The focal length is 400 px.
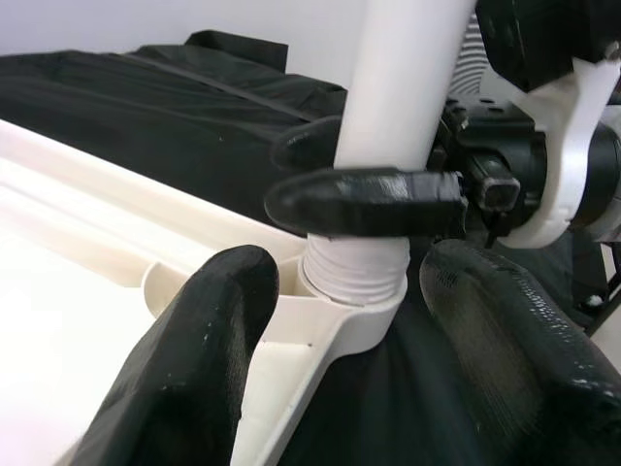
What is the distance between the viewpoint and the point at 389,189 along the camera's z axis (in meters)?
0.138

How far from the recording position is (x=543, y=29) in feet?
0.382

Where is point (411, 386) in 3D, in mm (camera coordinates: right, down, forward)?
(43, 71, 177)

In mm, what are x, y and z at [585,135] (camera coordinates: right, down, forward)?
(91, -32, 132)

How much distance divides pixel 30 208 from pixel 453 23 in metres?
0.224

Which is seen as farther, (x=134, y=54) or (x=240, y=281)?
(x=134, y=54)

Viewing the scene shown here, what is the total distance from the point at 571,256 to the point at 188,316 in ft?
1.008

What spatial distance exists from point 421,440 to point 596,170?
12.3cm

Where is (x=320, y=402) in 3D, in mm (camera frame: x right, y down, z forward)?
(2, 72, 165)

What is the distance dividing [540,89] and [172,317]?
0.140 metres

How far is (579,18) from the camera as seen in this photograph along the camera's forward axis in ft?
0.363

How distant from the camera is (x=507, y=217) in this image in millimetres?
152

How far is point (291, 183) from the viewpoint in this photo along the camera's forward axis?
0.484ft

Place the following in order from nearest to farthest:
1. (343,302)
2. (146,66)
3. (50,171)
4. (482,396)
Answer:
(482,396) → (343,302) → (50,171) → (146,66)

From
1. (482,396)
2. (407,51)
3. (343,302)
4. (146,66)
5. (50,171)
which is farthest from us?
(146,66)

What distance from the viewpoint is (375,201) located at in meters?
0.138

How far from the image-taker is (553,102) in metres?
0.134

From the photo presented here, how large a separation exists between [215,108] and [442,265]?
38.9 centimetres

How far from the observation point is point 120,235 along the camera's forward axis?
0.679 ft

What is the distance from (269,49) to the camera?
623 millimetres

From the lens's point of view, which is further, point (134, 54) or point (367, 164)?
point (134, 54)

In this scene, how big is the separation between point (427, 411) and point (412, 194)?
3.79 inches

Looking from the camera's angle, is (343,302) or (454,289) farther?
(343,302)
